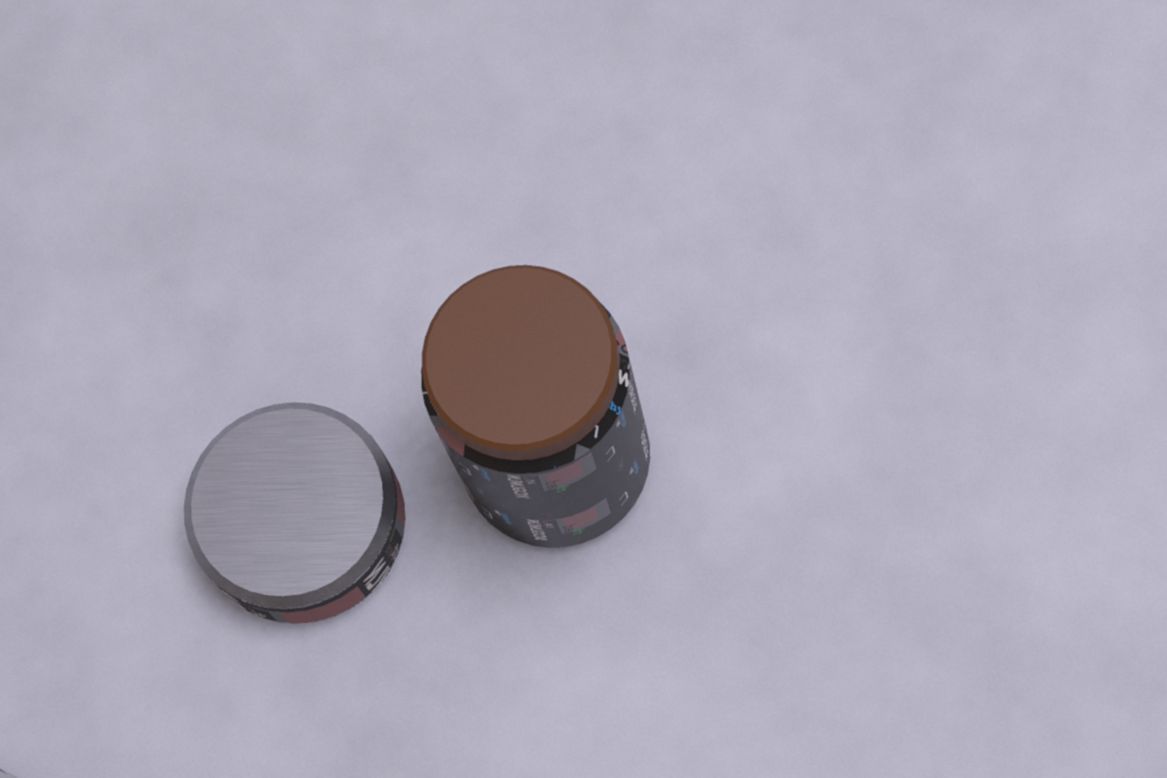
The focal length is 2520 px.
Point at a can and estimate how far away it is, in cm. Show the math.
Pixel: (294, 513)
Edge pixels: (218, 434), (374, 590)
Apparent span = √((374 - 218)² + (590 - 434)²) = 221 px
Physical span ≈ 8.8 cm
Depth = focal length · physical span / apparent span = 2520 · 8.8 / 221 = 100.3 cm
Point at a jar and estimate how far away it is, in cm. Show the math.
Pixel: (536, 404)
Edge pixels: (443, 444), (631, 368)
Apparent span = √((631 - 443)² + (444 - 368)²) = 203 px
Physical span ≈ 7.4 cm
Depth = focal length · physical span / apparent span = 2520 · 7.4 / 203 = 91.9 cm
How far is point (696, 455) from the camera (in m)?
1.025
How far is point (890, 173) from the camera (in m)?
1.055
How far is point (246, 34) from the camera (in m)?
1.104
